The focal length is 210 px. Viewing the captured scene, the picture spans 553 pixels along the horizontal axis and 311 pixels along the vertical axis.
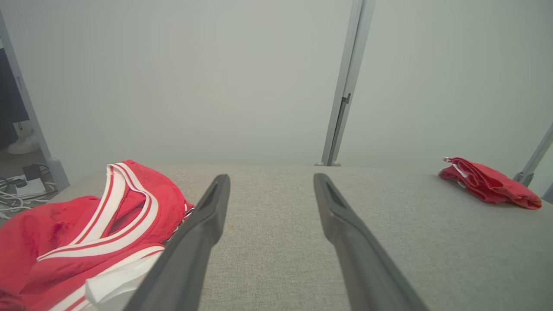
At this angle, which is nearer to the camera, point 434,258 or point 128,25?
point 434,258

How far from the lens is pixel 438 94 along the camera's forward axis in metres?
0.78

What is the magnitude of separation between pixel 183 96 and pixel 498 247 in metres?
0.79

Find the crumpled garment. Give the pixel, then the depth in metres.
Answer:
[86, 233], 0.220 metres

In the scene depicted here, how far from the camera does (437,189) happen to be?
451mm

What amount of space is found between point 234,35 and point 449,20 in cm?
70.5

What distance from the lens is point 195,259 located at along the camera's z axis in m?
0.06

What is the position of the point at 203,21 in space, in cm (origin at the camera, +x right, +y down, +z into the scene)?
(-20.1, -36.4, 59.4)

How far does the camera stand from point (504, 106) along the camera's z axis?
2.674ft

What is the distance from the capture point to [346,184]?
440 millimetres

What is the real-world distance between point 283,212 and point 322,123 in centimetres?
50.5

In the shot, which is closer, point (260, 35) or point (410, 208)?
point (410, 208)

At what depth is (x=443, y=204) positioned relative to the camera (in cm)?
39.2

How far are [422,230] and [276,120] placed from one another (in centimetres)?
53.2

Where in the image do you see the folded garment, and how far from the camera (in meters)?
[490,183], 0.397 meters

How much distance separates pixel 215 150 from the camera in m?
0.77

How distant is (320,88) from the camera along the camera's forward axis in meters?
0.72

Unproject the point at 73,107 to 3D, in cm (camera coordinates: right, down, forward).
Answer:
(-62.7, -13.4, 64.4)

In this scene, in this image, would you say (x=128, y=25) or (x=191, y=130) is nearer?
(x=128, y=25)
